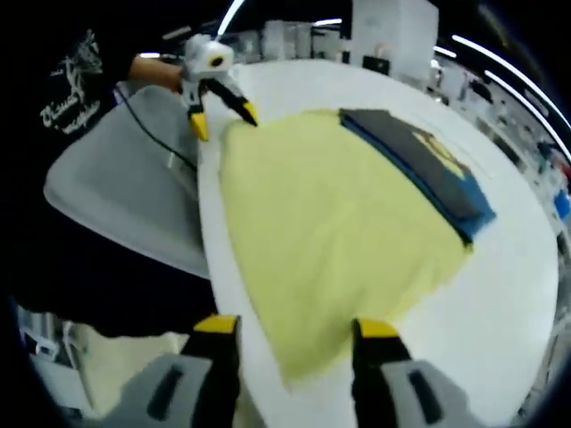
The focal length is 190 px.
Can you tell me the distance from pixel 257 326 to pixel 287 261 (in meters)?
0.059

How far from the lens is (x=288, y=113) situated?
33.1 cm

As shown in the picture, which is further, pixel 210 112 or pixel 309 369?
pixel 210 112

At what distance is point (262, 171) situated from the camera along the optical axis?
0.725ft

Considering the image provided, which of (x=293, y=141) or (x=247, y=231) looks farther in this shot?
(x=293, y=141)

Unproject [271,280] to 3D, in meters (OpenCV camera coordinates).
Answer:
(-0.017, 0.039, 0.147)

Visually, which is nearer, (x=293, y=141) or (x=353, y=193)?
(x=353, y=193)

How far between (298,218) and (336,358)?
0.128 m

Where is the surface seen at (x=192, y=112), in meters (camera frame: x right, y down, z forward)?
(-0.152, -0.180, 0.212)

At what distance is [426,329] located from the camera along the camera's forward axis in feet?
0.381

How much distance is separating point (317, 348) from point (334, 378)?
2.9 cm

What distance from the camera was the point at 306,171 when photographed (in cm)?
21.8

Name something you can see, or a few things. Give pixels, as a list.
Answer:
- grey mesh chair (126, 187)

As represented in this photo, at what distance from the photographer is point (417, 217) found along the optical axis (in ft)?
0.586

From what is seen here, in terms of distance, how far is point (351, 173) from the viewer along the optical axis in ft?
0.710

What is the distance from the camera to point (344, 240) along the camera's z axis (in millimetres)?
165

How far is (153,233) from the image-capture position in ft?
0.437

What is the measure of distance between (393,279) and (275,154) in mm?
208
